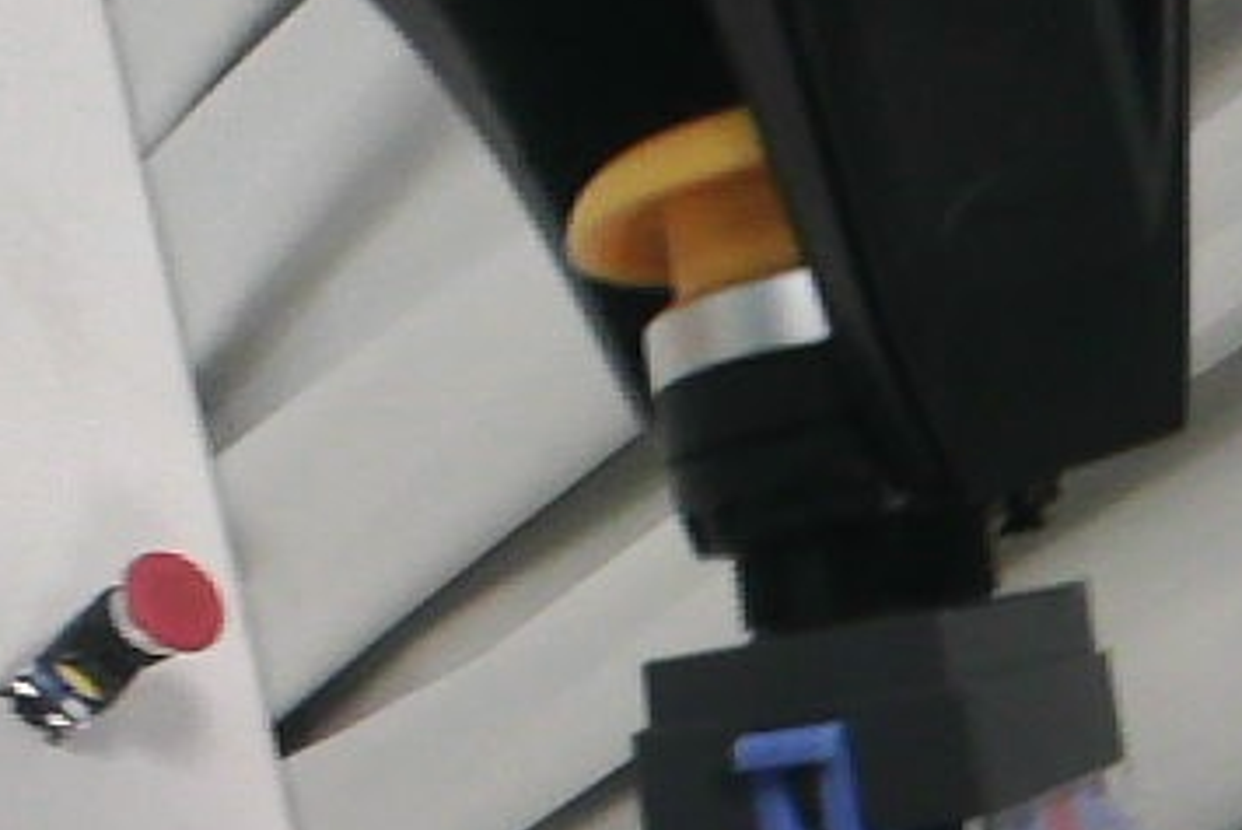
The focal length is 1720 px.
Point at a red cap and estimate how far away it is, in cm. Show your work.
Position in the image: (176, 604)
Endpoints: (127, 600), (222, 600)
Span in the image = 222 - 127 = 95 px
Physical span: about 3.2 cm
Depth = focal length * physical span / span in the image = 1720 * 3.2 / 95 = 57.9 cm
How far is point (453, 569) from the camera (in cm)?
66.9
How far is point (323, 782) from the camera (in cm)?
68.6
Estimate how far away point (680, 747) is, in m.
0.118
